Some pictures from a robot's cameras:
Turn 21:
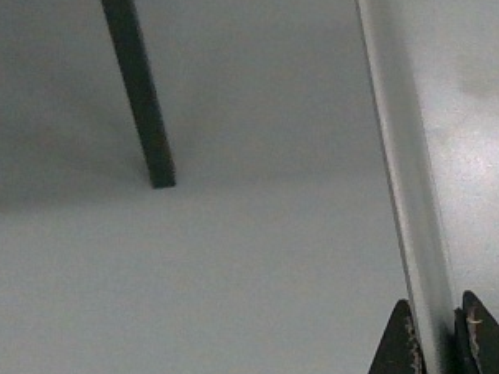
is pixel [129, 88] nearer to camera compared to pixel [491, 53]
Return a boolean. false
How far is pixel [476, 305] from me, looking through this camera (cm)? approximately 8.2 centimetres
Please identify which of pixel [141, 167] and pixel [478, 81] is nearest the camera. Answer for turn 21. pixel [478, 81]
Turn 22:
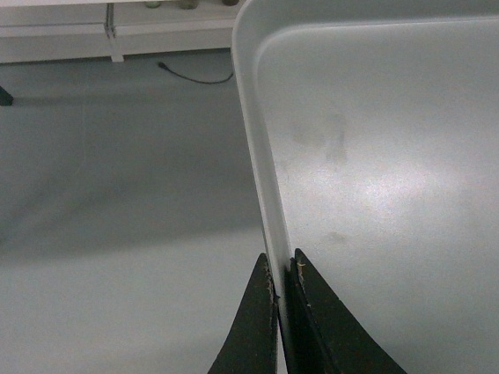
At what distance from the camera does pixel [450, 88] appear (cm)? approximately 13.6 centimetres
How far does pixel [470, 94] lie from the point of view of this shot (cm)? approximately 13.6 centimetres
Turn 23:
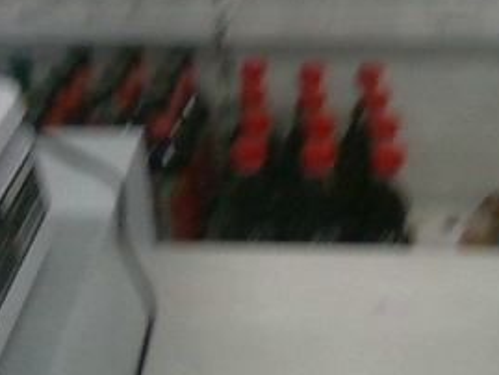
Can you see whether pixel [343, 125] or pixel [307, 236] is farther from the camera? pixel [343, 125]
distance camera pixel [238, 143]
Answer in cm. approximately 78.1 centimetres
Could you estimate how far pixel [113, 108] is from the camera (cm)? approximately 87.2 centimetres
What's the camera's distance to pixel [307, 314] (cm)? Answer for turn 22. approximately 7.7 centimetres
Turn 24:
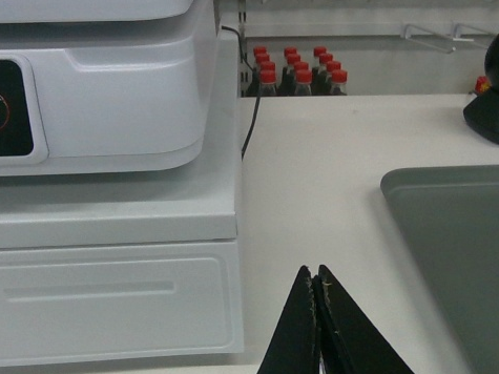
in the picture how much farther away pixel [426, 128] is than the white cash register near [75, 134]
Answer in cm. approximately 36.4 centimetres
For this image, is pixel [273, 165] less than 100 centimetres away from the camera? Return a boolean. true
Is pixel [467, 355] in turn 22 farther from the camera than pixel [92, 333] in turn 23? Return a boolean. false
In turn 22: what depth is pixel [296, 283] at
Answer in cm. approximately 8.4 centimetres
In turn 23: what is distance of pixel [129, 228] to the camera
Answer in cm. approximately 45.3 centimetres
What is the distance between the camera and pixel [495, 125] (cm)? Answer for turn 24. approximately 48.5 centimetres
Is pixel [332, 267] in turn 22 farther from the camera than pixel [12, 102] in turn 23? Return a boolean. false
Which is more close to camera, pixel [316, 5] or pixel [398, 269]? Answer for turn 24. pixel [398, 269]
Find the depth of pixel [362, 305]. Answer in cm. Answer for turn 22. approximately 9.9 centimetres
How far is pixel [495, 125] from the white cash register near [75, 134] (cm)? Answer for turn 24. approximately 47.8 centimetres
